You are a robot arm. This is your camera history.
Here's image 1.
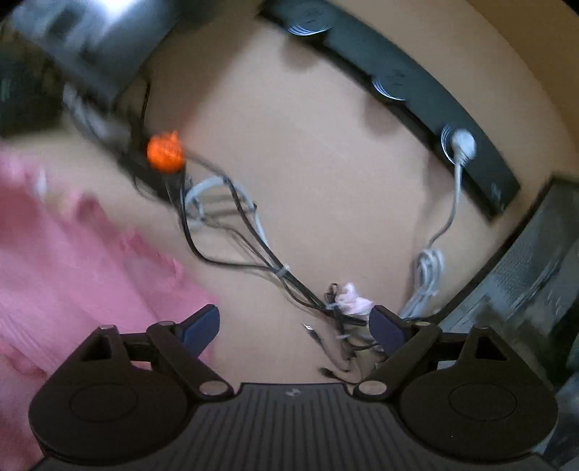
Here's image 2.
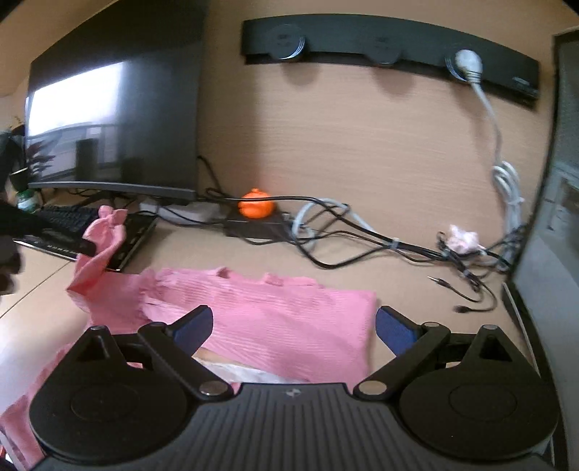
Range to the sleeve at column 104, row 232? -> Estimated at 313 mm.
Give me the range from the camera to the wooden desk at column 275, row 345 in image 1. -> Somewhere near 308 mm.
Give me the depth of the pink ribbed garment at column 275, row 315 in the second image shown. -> The depth is 278 mm.
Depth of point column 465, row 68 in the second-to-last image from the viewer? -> Close to 268 mm.
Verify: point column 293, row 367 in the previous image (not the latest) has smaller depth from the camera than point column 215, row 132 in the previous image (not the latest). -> Yes.
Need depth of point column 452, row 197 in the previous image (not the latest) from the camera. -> It's about 342 mm away.
